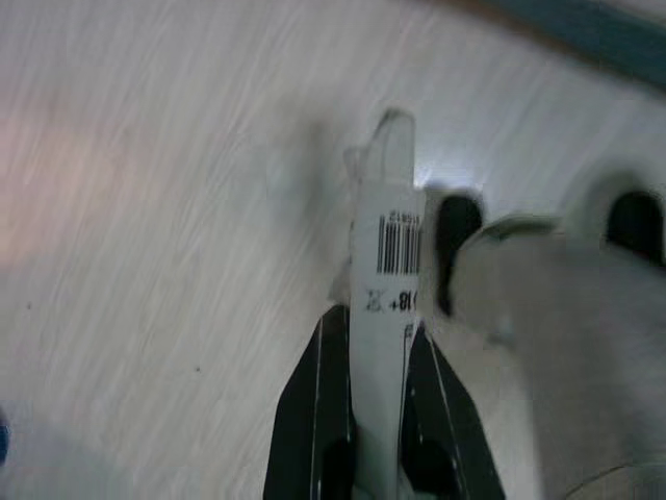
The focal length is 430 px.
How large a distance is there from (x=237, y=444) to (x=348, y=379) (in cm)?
74.6

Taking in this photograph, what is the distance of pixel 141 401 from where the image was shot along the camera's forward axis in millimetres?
740

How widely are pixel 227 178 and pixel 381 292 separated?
632 millimetres

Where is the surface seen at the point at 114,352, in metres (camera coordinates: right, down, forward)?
(-0.386, 0.179, 0.733)

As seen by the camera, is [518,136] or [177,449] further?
[177,449]

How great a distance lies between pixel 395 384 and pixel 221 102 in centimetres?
66.3

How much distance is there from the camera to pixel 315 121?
637mm

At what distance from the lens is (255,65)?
2.071ft

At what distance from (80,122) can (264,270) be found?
390 mm

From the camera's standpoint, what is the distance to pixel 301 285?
2.192ft

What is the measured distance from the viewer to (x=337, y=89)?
62.3 centimetres

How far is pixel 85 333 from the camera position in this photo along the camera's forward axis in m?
0.736

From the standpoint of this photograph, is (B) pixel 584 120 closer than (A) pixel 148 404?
Yes

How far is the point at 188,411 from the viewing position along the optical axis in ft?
2.398

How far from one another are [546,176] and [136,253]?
0.653m

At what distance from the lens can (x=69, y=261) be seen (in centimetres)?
72.3

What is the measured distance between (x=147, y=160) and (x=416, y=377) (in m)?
0.707

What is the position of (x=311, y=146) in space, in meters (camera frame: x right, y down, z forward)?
(-0.038, -0.158, 0.643)

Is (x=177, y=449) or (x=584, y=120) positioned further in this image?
(x=177, y=449)

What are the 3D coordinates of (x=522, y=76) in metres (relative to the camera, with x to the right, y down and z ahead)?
(0.261, -0.243, 0.586)

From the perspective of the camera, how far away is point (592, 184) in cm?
59.3
